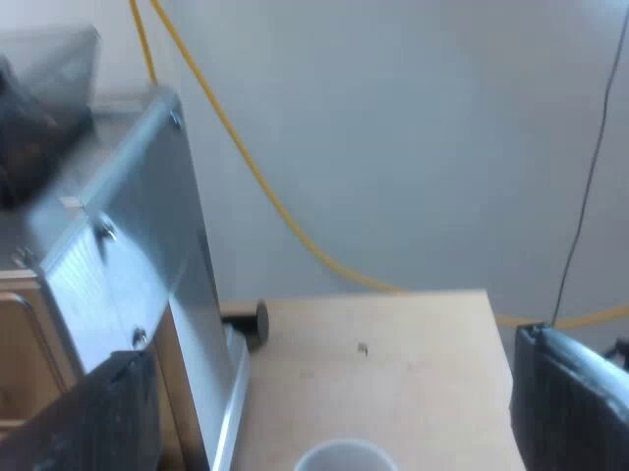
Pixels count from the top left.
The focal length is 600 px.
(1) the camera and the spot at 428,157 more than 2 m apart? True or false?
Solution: False.
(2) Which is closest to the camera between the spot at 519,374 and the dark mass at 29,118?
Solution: The spot at 519,374.
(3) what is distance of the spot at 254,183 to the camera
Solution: About 1.203 m.
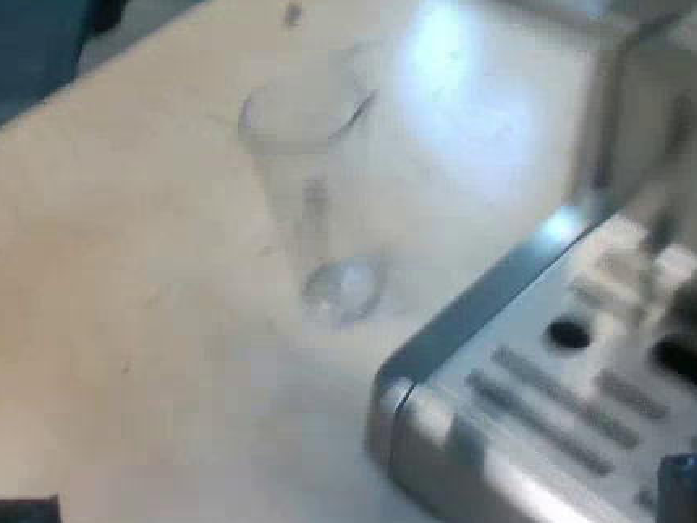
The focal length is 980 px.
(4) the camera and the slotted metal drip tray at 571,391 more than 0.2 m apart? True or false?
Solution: True.
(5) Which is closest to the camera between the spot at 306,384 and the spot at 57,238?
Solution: The spot at 306,384.
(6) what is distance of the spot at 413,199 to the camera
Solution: About 0.539 m.
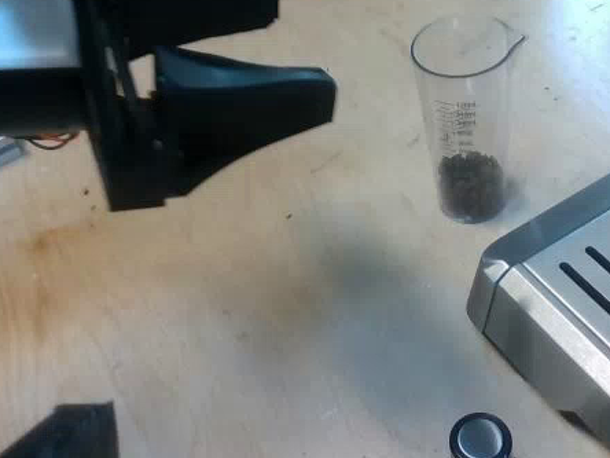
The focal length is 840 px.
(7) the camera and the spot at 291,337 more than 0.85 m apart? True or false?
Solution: False.
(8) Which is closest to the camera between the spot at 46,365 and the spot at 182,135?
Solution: The spot at 182,135.
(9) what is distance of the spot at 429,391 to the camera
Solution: About 0.425 m.
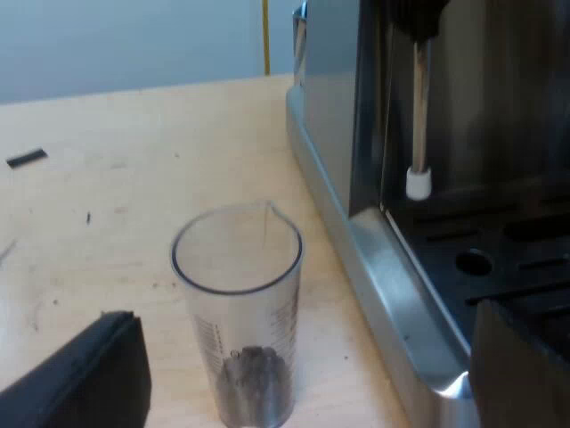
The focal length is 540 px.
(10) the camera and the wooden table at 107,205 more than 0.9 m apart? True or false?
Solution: False.
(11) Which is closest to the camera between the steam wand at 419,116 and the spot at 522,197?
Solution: The steam wand at 419,116.
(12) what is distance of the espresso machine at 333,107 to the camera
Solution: About 0.323 m.
